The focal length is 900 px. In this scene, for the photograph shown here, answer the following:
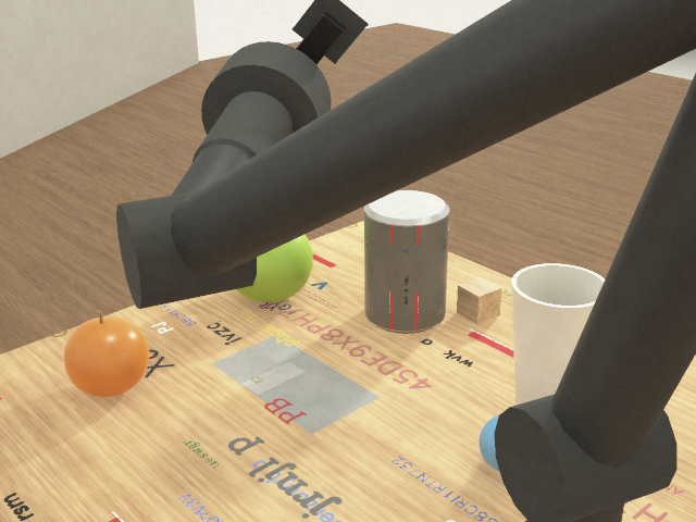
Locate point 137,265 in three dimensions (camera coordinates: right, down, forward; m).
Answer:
(-0.097, 0.002, 0.413)

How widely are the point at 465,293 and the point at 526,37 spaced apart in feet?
1.787

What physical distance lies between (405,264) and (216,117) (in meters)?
0.256

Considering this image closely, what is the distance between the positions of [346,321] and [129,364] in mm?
211

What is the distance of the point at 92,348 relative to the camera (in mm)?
677

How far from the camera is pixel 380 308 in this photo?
0.786 meters

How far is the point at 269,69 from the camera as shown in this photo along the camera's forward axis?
0.532 metres

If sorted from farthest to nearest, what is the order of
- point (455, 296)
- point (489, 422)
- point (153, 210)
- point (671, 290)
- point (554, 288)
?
point (455, 296) → point (554, 288) → point (489, 422) → point (153, 210) → point (671, 290)

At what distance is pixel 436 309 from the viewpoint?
2.589ft

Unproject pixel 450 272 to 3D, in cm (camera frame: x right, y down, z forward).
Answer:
(10.3, 1.1, 90.0)

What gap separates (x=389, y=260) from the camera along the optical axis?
2.495 ft

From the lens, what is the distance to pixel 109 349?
2.224 feet

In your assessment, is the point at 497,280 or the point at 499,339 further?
the point at 497,280

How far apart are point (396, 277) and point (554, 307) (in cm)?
18.6

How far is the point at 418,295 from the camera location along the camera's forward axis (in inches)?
30.40

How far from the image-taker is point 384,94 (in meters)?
0.320

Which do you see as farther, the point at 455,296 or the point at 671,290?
the point at 455,296
